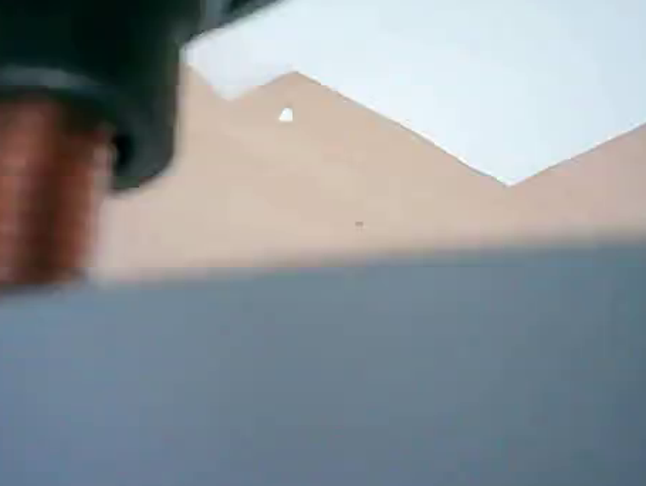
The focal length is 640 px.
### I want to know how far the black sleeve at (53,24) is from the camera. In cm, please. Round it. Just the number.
11

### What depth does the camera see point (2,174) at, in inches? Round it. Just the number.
4

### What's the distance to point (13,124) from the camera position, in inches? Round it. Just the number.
4

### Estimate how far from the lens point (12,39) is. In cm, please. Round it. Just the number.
11

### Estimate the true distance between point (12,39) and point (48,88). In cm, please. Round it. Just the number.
1

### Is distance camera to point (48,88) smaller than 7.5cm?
No

